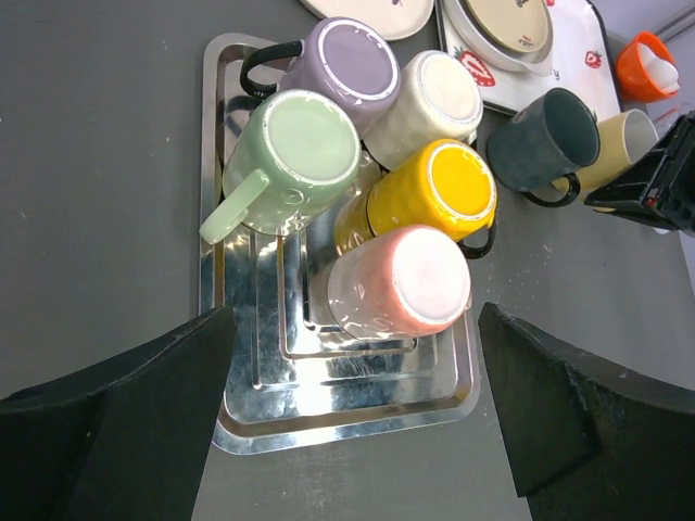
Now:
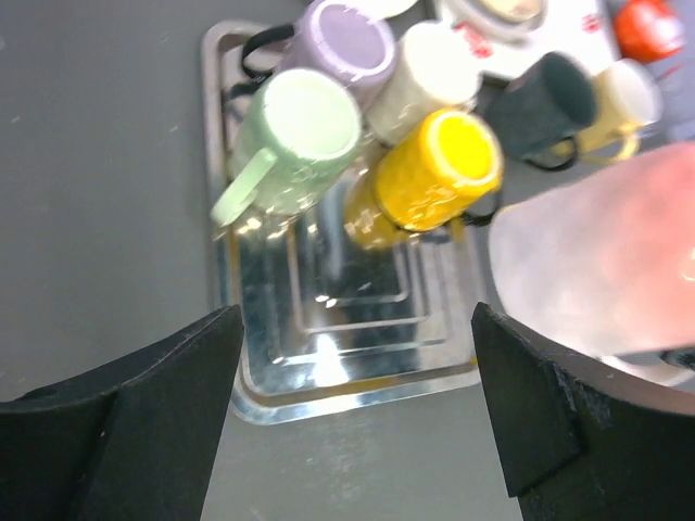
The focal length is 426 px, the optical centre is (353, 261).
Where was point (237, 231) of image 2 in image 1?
[225, 249]
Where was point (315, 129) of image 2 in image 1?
[313, 153]
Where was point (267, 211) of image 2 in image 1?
[258, 230]
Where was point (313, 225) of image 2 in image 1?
[303, 247]
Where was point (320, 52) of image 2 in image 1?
[325, 74]
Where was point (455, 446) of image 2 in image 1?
[435, 483]
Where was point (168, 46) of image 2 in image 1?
[168, 53]
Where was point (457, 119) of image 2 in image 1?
[457, 151]
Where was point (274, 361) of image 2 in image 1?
[255, 387]
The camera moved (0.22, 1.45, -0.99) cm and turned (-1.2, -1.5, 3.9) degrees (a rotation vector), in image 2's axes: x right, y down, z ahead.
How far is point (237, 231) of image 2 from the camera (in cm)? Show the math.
Match in image 1: (225, 249)
Lens distortion: small
Without the rotation = (225, 249) rotated by (1.2, 1.5, -3.9) degrees = (236, 248)
Parallax in y = 248 - 231 = 17 px
Pixels from centre = 248 - 261 = -13 px
Depth = (focal length × move down - pixels from centre × move ahead) / parallax = (426 × 1.45 - (-13) × (-0.99)) / 17 = (617.7 - 12.87) / 17 = 604.83 / 17 = 35.6 cm
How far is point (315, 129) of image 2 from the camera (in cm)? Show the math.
Match in image 1: (313, 153)
Lens distortion: small
Without the rotation = (313, 153) rotated by (1.2, 1.5, -3.9) degrees = (316, 146)
Parallax in y = 146 - 129 = 17 px
Pixels from centre = 146 - 261 = -115 px
Depth = (focal length × move down - pixels from centre × move ahead) / parallax = (426 × 1.45 - (-115) × (-0.99)) / 17 = (617.7 - 113.85) / 17 = 503.85 / 17 = 29.6 cm
